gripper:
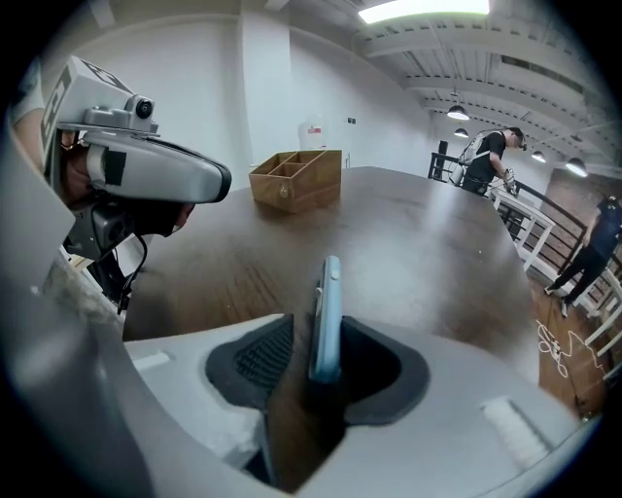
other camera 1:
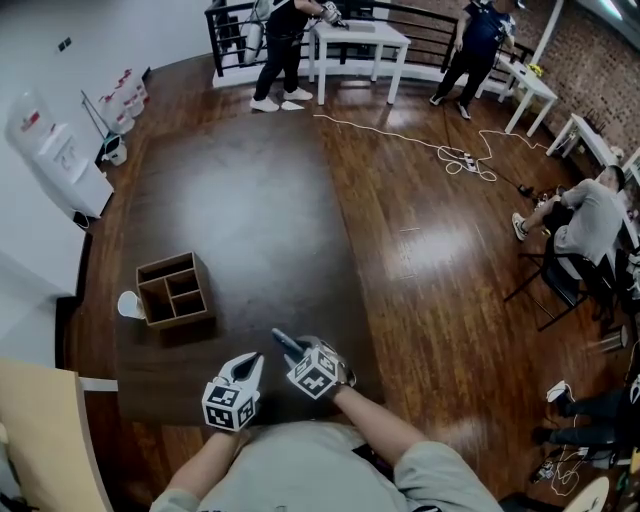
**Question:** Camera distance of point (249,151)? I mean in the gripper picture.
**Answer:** About 1242mm

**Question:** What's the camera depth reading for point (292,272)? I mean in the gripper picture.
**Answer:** About 150mm

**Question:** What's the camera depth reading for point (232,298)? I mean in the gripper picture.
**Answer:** About 124mm

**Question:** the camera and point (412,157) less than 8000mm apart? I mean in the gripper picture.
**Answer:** Yes

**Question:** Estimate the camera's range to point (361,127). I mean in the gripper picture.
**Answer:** About 2042mm

